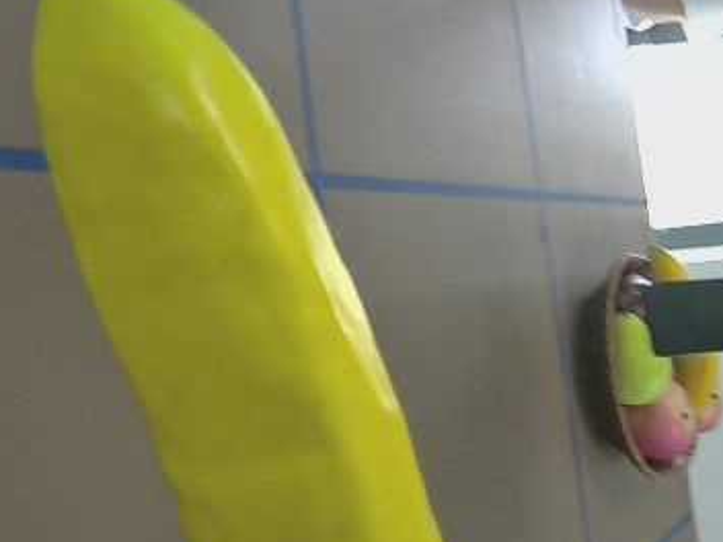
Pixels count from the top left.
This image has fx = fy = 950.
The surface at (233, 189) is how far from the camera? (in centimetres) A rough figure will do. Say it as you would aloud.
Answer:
fourteen centimetres
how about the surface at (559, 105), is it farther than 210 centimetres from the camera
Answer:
nope
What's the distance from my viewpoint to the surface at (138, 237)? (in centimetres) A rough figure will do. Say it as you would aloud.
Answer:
fifteen centimetres
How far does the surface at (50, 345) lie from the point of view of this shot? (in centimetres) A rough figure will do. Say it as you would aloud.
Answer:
forty-two centimetres
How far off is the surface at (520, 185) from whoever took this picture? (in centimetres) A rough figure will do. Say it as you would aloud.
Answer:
ninety-two centimetres
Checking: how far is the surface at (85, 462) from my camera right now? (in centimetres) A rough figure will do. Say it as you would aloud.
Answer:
forty-three centimetres
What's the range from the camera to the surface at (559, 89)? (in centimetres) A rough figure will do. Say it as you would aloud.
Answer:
one hundred four centimetres
